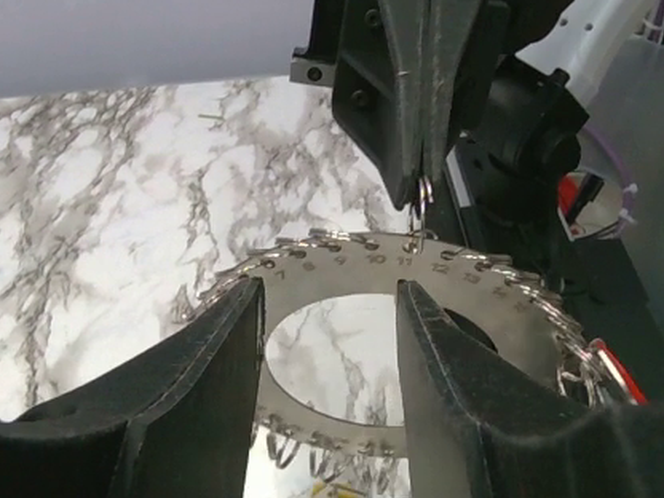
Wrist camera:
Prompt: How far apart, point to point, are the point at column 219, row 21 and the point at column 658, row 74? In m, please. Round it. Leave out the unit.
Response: 0.50

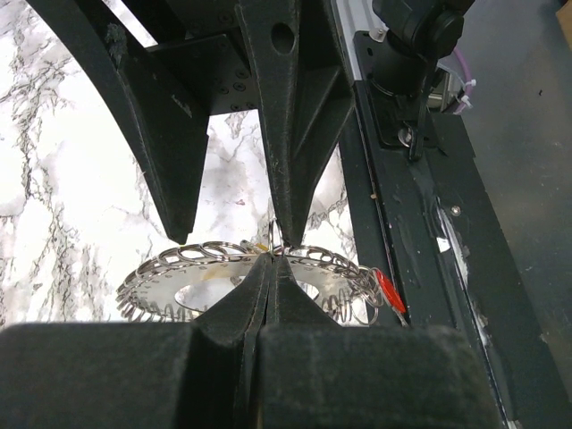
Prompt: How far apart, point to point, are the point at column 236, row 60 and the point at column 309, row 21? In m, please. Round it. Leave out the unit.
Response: 0.04

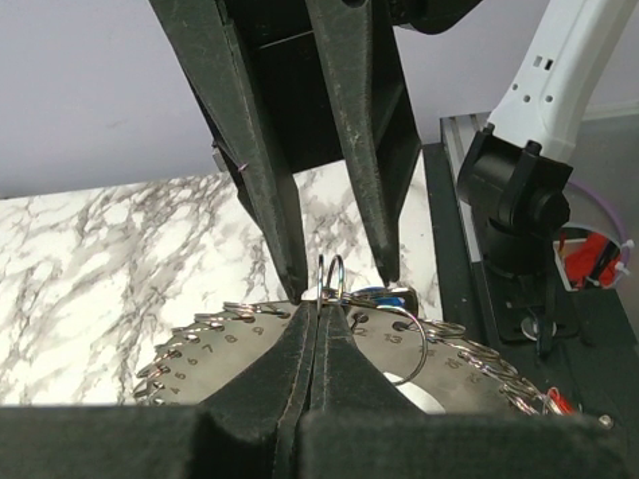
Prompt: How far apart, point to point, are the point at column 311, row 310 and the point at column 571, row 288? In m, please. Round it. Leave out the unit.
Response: 0.44

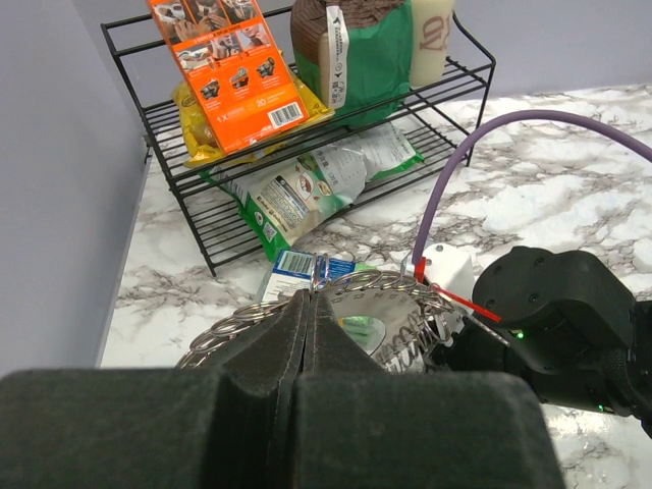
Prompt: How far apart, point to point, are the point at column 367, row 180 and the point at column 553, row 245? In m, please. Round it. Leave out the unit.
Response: 0.27

